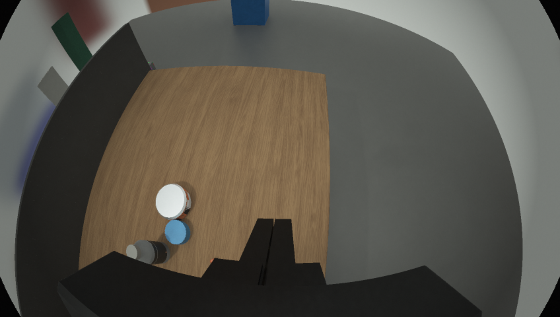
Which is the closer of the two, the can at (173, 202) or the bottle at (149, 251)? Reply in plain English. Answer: Checking the can at (173, 202) against the bottle at (149, 251), the one with less depth is the bottle.
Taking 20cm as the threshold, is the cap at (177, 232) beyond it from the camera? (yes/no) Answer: yes
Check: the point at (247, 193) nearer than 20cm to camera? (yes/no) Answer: no
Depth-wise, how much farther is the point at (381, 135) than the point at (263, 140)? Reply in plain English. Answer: The camera's distance to the point at (381, 135) is greater than its distance to the point at (263, 140) by 113.4cm.
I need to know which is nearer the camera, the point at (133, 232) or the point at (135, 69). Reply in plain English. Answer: In this photo, of the point at (133, 232) and the point at (135, 69), the one closer to the camera is the point at (133, 232).
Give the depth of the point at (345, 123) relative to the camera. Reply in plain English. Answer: The camera depth at the point at (345, 123) is 164.6cm.
